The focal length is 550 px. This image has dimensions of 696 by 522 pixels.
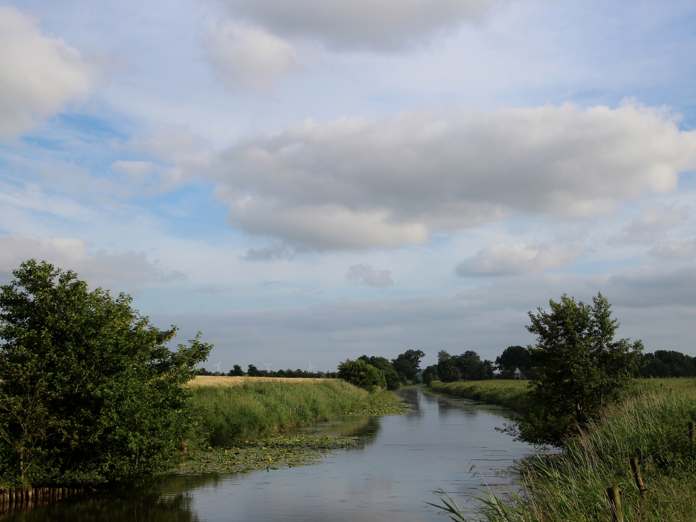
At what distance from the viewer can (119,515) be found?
14.5 metres

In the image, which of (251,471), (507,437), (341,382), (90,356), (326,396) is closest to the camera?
(90,356)

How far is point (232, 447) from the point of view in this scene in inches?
977

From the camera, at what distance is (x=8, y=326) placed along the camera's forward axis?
52.3 feet

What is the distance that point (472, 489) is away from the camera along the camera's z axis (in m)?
16.0

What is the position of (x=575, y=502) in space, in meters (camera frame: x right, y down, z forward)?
(3.33, 3.54, 7.93)

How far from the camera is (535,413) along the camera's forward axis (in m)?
18.5

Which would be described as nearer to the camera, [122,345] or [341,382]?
[122,345]

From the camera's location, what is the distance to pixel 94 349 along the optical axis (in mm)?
16033

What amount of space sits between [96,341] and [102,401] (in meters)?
1.68

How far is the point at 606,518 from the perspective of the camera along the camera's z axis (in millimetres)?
7495

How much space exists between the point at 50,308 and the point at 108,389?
3050 millimetres

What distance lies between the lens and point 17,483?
15.0m

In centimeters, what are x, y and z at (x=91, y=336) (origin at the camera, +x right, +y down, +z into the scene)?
(-739, 217, 1630)

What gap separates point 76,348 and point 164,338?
366cm

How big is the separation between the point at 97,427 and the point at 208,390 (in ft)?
44.7

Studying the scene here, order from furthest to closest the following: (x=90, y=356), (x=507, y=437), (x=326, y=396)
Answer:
(x=326, y=396) > (x=507, y=437) > (x=90, y=356)

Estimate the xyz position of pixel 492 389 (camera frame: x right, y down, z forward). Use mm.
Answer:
(17238, 15269, 64900)

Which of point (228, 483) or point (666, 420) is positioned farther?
point (228, 483)

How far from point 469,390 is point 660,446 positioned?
6608 cm

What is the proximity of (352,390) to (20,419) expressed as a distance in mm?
41240

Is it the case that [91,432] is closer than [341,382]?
Yes

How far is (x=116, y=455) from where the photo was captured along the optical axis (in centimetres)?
1570
